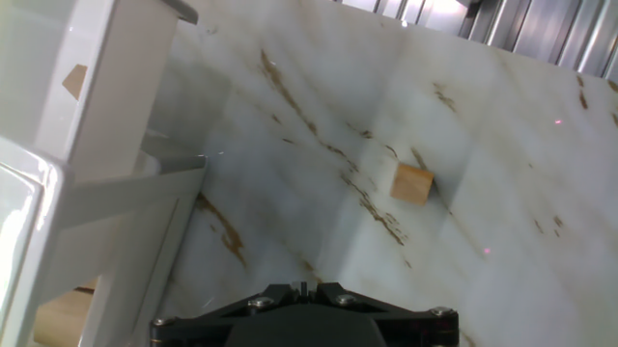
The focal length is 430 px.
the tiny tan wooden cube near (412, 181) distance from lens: 15 inches
